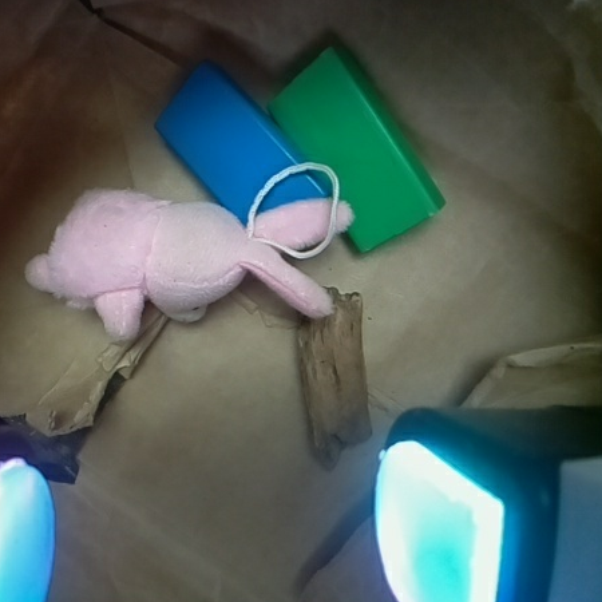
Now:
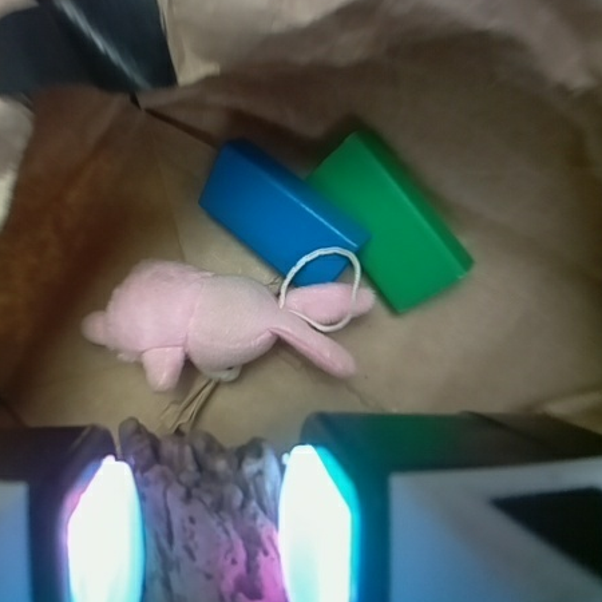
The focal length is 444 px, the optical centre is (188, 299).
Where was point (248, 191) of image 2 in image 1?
[208, 109]
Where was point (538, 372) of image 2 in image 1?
[499, 324]
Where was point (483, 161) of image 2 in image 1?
[463, 91]
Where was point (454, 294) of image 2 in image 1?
[419, 239]
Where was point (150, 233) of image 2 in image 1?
[97, 156]
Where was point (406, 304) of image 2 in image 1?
[372, 244]
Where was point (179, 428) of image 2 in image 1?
[119, 372]
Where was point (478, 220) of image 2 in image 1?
[450, 159]
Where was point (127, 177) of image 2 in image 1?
[74, 91]
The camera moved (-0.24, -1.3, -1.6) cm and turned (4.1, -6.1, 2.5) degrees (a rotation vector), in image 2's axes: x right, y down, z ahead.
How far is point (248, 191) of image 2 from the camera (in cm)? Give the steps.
Match in image 1: (208, 109)
Lens distortion: small
With the camera's turn undone = (208, 109) rotated by (-4.1, 6.1, -2.5) degrees = (247, 142)
Parallax in y = 142 - 191 = -49 px
Pixels from centre = 142 - 299 = -157 px
Depth = (focal length * move down - pixels from centre * move ahead) / parallax = (444 * (-1.3) - (-157) * (-1.6)) / (-49) = (-577.2 - 251.2) / (-49) = -828.4 / (-49) = 16.9 cm
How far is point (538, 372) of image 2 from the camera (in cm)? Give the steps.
Match in image 1: (499, 324)
Lens distortion: too large to triangulate
Depth by eye ≈ 15.4 cm
